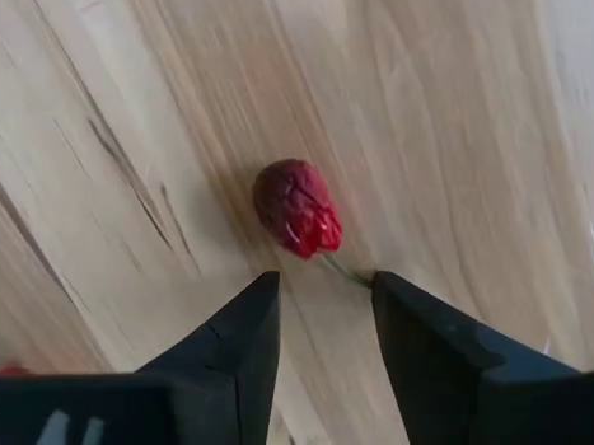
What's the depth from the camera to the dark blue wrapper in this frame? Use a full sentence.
I don't see any dark blue wrapper in this image.
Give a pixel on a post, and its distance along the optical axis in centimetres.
I don't see a post.
